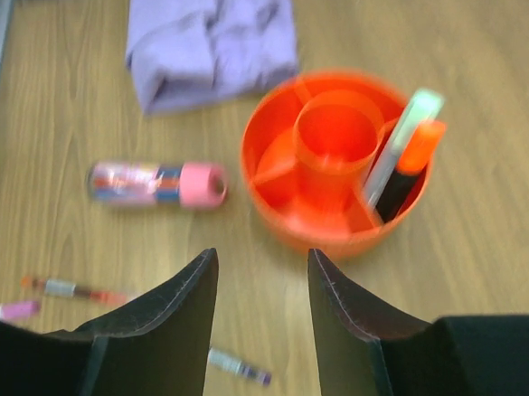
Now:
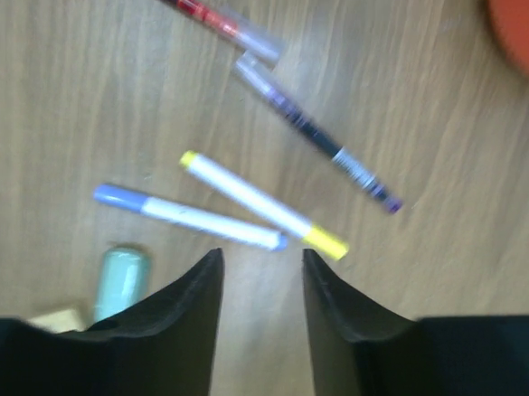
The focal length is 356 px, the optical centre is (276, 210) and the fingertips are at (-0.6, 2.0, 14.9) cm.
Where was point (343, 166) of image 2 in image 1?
[217, 363]
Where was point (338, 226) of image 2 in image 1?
out of view
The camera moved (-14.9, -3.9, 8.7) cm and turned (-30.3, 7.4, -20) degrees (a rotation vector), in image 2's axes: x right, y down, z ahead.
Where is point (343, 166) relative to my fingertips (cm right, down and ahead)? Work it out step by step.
Same point in image 1: (217, 363)
Lens distortion: small
Corrected for the turn = (217, 363) rotated by (30.3, -7.4, 20) degrees = (158, 135)
Disparity in x = 158 − 343 = -185 px
Pixels from centre = 158 − 276 = -118 px
Depth = (focal length × move right − pixels from centre × move ahead) ÷ disparity = (356 × (-14.9) − (-118) × 8.7) ÷ (-185) = (-5304.4 − (-1026.6)) ÷ (-185) = -4277.8 ÷ (-185) = 23.1 cm
Right of the camera = (x − centre x) × depth ÷ focal length = (343 − 276) × 23.1 ÷ 356 = 4.3 cm
Down from the camera = (y − centre y) × depth ÷ focal length = (166 − 210) × 23.1 ÷ 356 = -2.9 cm
Offset = (right, down, depth) − fingertips = (4.3, -2.9, 23.1) − (-0.6, 2.0, 14.9) = (4.9, -4.9, 8.2) cm
Is that point where the fingertips would close? no
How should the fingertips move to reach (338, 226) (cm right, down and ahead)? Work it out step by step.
Same point in image 1: out of view, so can't triangulate
Depth ≈ 24.6 cm
Right of the camera = (x − centre x) × depth ÷ focal length = (338 − 276) × 24.6 ÷ 356 = 4.3 cm
Down from the camera = (y − centre y) × depth ÷ focal length = (226 − 210) × 24.6 ÷ 356 = 1.1 cm
Offset = (right, down, depth) − fingertips = (4.3, 1.1, 24.6) − (-0.6, 2.0, 14.9) = (4.9, -0.9, 9.7) cm
Is that point where the fingertips would close? no
